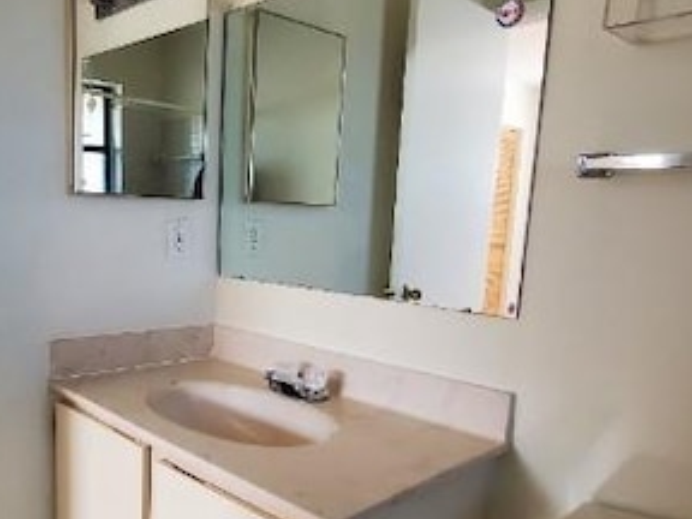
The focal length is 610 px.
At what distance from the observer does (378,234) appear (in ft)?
5.31

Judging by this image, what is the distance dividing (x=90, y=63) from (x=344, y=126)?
0.70 meters

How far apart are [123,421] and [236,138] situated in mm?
971

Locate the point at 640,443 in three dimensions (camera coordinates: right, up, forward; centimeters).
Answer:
(52, -35, 123)

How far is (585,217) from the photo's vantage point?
1296mm

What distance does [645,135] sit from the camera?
4.07 ft

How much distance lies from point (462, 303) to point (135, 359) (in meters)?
0.92

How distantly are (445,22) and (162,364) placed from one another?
3.86 feet

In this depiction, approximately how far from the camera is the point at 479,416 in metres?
1.39

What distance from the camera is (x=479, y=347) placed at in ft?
4.63

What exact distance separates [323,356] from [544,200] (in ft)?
2.19

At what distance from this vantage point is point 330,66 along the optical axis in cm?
173

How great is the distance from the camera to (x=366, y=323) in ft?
5.23

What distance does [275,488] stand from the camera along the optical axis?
100cm

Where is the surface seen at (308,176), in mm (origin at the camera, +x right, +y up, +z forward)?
(-129, 231, 1782)

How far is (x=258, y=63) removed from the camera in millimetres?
1858

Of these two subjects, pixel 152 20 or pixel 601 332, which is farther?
pixel 152 20

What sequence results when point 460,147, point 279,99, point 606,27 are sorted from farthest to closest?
1. point 279,99
2. point 460,147
3. point 606,27

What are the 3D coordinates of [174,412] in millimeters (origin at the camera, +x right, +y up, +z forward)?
(-464, -408, 1527)

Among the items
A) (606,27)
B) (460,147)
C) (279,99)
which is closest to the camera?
(606,27)

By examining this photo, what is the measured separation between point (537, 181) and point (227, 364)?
3.38ft

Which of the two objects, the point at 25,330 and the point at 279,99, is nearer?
the point at 25,330
